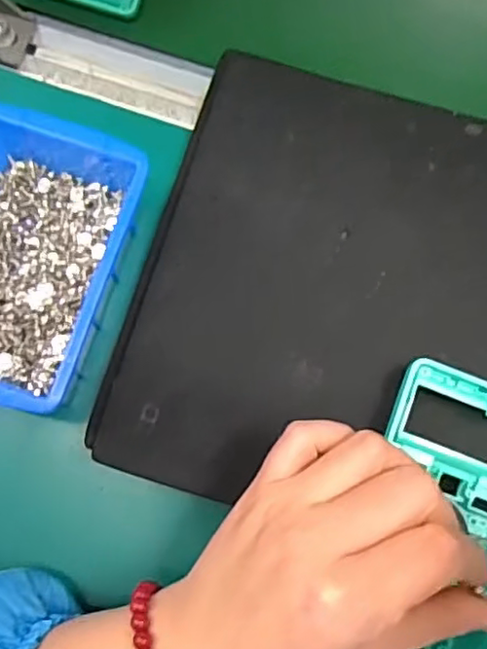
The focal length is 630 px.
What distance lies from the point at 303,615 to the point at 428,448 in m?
0.132

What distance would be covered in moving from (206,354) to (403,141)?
6.55 inches

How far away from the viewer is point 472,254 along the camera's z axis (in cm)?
35.8

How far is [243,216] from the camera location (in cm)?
35.0

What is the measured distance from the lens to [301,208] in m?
0.355

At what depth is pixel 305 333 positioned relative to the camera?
33.9 cm

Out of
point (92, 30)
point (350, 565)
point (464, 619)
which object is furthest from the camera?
point (92, 30)

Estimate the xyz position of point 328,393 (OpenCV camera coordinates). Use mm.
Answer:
(44, 37, 331)

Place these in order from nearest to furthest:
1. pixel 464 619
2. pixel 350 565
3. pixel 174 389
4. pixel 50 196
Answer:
1. pixel 350 565
2. pixel 464 619
3. pixel 174 389
4. pixel 50 196

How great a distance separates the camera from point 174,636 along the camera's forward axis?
24.4 centimetres

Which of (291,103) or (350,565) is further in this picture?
(291,103)

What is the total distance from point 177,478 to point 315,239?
15.0cm

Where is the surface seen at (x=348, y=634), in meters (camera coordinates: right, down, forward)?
(0.034, 0.103, 0.206)

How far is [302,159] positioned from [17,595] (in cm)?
27.1

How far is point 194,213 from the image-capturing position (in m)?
0.346

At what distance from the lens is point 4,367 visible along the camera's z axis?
327 millimetres

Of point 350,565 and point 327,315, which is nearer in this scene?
point 350,565

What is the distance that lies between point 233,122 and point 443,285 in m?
0.149

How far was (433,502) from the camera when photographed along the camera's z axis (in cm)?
23.1

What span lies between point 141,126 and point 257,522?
10.20 inches

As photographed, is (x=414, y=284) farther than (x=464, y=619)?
Yes

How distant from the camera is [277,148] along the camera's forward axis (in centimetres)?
35.9

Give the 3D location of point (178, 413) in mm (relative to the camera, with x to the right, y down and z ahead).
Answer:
(-34, 46, 322)
